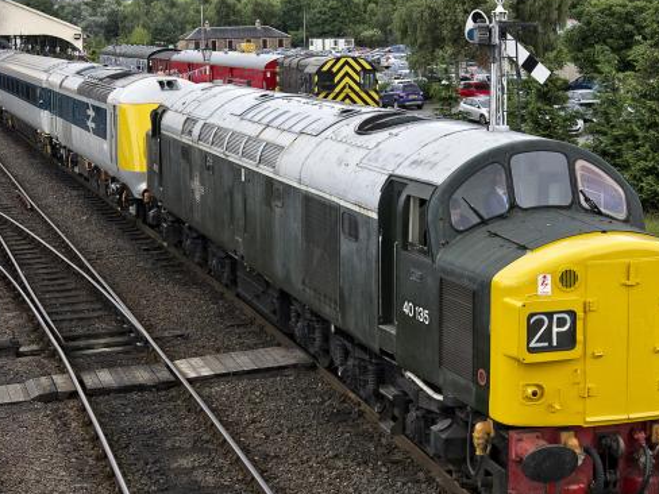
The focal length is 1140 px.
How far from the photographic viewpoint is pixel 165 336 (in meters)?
17.3

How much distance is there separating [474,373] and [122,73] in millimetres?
21368

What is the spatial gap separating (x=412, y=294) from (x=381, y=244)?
81cm

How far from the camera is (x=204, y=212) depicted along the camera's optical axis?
1949 centimetres

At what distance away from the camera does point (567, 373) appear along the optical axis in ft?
31.0

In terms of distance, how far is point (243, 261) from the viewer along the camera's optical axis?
17329mm

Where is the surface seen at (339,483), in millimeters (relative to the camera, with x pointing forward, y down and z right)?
(11740, 2433, 103)

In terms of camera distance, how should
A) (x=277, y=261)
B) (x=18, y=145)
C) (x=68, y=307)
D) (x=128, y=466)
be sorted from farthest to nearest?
(x=18, y=145)
(x=68, y=307)
(x=277, y=261)
(x=128, y=466)

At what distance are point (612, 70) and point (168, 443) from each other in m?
16.2

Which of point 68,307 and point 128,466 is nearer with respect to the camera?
point 128,466

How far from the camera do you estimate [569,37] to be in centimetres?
5437

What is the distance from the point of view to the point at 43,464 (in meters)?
12.5

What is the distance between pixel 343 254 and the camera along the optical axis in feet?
42.0

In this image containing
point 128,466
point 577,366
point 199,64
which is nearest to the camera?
point 577,366

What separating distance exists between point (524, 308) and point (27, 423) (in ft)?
23.6

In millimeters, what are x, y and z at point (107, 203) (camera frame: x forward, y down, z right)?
(29045, -1124, -5688)

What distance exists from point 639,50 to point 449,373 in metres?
15.8

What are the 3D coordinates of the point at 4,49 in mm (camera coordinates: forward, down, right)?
(56041, -9810, -16104)

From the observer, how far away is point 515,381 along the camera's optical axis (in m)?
9.33

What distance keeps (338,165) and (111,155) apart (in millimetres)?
14032

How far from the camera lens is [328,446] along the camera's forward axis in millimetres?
12766

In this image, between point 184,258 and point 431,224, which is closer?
point 431,224
